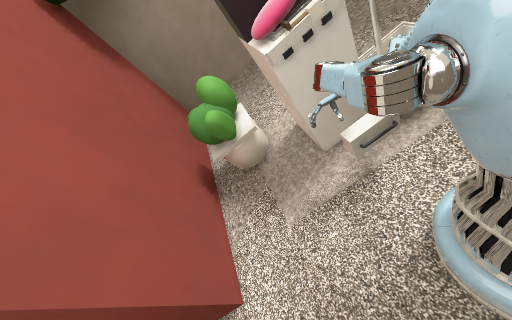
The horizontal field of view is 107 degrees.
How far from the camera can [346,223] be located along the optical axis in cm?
110.8

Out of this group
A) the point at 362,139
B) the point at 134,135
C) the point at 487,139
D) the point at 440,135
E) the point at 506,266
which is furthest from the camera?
the point at 134,135

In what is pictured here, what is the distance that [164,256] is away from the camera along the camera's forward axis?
38.53 inches

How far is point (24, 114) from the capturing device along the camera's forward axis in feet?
2.855

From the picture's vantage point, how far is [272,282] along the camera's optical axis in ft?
3.864

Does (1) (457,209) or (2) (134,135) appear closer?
(1) (457,209)

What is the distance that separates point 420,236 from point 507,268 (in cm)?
37.7

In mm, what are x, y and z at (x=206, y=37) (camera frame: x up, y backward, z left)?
(1643, -2570, 664)

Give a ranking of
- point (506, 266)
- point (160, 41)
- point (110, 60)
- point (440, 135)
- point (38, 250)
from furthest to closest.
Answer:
point (160, 41)
point (110, 60)
point (440, 135)
point (38, 250)
point (506, 266)

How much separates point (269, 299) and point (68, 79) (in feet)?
6.125

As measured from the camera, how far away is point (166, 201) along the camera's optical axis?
4.070 feet

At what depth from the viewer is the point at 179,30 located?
2433mm

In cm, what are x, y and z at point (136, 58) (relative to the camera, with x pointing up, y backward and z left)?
(131.1, -247.3, 154.3)

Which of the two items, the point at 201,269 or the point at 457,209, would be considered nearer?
the point at 457,209

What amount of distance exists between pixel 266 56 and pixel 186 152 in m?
1.325

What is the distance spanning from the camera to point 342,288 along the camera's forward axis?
0.971 meters

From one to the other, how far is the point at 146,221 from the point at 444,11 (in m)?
1.268

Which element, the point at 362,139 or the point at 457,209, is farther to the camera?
the point at 362,139

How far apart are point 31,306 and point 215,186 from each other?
1.410 metres

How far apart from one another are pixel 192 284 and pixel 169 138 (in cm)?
126.2

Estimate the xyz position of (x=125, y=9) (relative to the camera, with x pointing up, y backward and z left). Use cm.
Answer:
(170.0, -216.4, 147.4)

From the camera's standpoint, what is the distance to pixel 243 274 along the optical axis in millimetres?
1311

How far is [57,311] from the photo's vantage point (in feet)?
1.931
